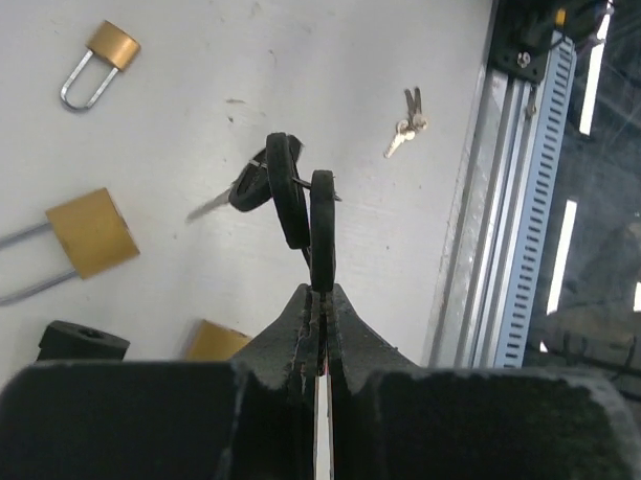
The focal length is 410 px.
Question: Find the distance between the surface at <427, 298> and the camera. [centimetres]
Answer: 41.1 centimetres

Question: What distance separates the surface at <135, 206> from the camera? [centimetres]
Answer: 33.0 centimetres

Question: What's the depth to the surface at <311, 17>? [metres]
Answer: 0.378 metres

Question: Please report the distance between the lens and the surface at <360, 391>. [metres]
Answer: 0.041 metres

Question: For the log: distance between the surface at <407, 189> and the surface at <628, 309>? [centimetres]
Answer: 33.9 centimetres

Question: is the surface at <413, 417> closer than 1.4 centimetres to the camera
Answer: No

